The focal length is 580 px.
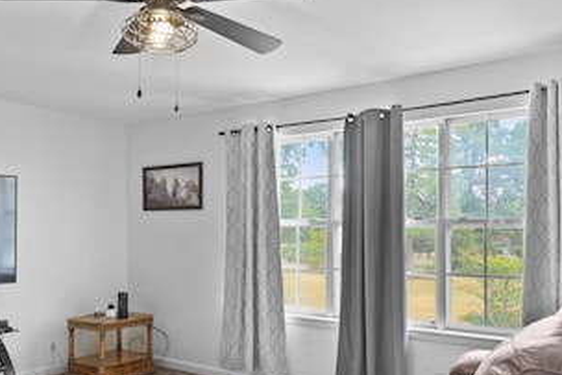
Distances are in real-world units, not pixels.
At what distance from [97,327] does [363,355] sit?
92.9 inches

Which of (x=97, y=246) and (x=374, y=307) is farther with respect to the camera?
(x=97, y=246)

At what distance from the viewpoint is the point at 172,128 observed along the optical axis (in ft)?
19.1

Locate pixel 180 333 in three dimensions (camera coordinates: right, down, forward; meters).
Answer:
(-1.00, 1.45, 5.56)

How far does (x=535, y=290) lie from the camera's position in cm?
360

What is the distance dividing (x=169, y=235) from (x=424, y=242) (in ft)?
8.69

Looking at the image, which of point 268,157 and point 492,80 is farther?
point 268,157

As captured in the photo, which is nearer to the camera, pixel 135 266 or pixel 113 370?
pixel 113 370

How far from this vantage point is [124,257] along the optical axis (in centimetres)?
608

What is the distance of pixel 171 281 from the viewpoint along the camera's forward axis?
569 cm

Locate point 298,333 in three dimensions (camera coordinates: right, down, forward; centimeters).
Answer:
(14, 125, 478)

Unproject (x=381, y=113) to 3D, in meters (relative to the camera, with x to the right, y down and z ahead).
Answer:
(0.74, -0.53, 4.37)

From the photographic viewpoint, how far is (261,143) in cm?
502

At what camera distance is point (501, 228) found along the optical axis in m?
3.94

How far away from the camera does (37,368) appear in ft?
16.9

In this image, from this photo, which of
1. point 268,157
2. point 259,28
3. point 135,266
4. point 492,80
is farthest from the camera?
point 135,266

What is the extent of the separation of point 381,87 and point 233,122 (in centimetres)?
148

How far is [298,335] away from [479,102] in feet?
7.57

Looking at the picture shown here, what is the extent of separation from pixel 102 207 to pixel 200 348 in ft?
5.81

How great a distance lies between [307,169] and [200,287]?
1570 mm

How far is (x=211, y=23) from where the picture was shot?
261cm

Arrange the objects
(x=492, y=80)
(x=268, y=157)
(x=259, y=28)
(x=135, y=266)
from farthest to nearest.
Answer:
(x=135, y=266) → (x=268, y=157) → (x=492, y=80) → (x=259, y=28)

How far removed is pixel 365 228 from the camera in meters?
4.32
